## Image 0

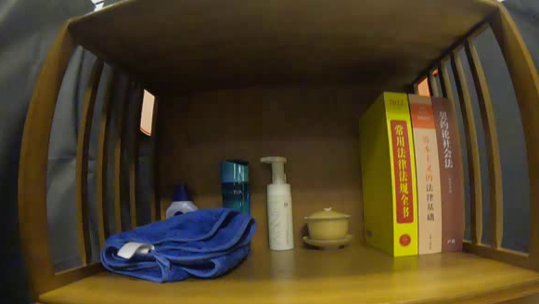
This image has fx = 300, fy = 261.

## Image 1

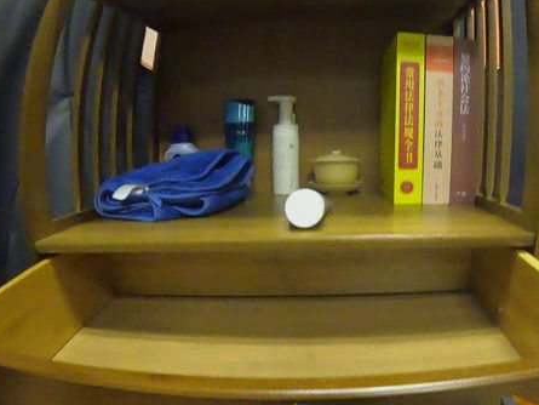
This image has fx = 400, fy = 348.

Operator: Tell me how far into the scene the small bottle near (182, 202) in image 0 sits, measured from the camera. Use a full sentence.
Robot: Relative to the camera, the small bottle near (182, 202) in image 0 sits at a depth of 53.4 centimeters.
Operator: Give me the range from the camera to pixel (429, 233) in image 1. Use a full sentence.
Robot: Measured from the camera, pixel (429, 233) in image 1 is 34.3 centimeters away.
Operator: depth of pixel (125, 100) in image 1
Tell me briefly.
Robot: Pixel (125, 100) in image 1 sits 60.1 centimeters from the camera.
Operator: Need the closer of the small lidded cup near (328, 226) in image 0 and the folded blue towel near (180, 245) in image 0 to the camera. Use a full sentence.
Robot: Of the folded blue towel near (180, 245) in image 0 and the small lidded cup near (328, 226) in image 0, the one nearer the lens is the folded blue towel.
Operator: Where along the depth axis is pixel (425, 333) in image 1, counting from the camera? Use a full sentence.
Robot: Measured from the camera, pixel (425, 333) in image 1 is 37.4 centimeters away.
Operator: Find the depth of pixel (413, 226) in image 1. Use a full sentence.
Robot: From where the picture was taken, pixel (413, 226) in image 1 is about 37.9 centimeters away.
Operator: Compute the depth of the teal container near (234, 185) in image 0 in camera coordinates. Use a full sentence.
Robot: The range from the camera to the teal container near (234, 185) in image 0 is 52.4 centimeters.
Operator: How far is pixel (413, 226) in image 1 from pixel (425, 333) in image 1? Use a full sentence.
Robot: distance from pixel (413, 226) in image 1 to pixel (425, 333) in image 1 is roughly 13.3 centimeters
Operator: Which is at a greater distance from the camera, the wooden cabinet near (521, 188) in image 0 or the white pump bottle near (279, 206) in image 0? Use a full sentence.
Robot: Comparing the wooden cabinet near (521, 188) in image 0 with the white pump bottle near (279, 206) in image 0, the object at greater depth is the wooden cabinet.
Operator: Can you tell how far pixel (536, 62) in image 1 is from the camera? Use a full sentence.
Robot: From the lens, pixel (536, 62) in image 1 is about 29.7 centimeters away.
